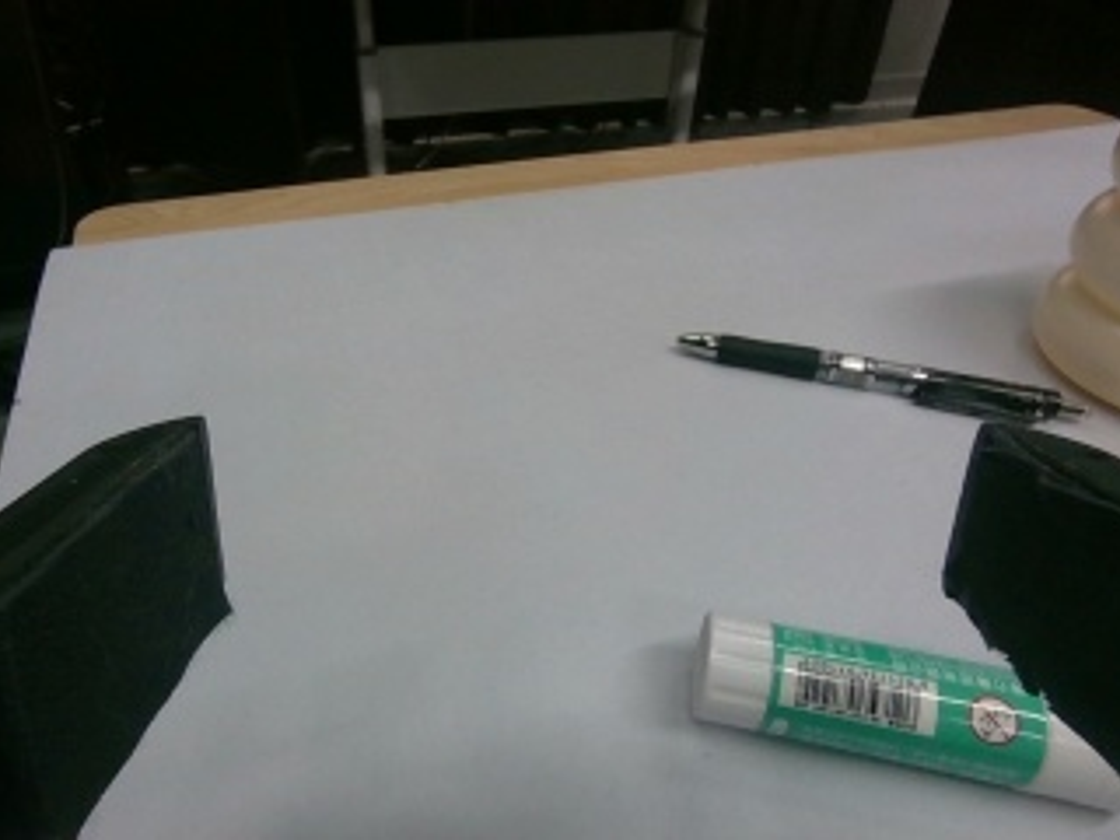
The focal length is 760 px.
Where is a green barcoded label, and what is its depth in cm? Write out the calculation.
Position in the image: (911, 708)
Opposite edges: (775, 682), (1043, 733)
Size in pixels = √((1043 − 775)² + (733 − 682)²) = 273 px
Real size ≈ 5.6 cm
Distance = focal length × real size / size in pixels = 760 × 5.6 / 273 = 15.6 cm
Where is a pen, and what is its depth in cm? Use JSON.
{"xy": [939, 390], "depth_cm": 28.2}
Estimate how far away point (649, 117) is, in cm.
224.5
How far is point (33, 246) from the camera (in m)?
1.29
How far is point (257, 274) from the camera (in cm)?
35.2
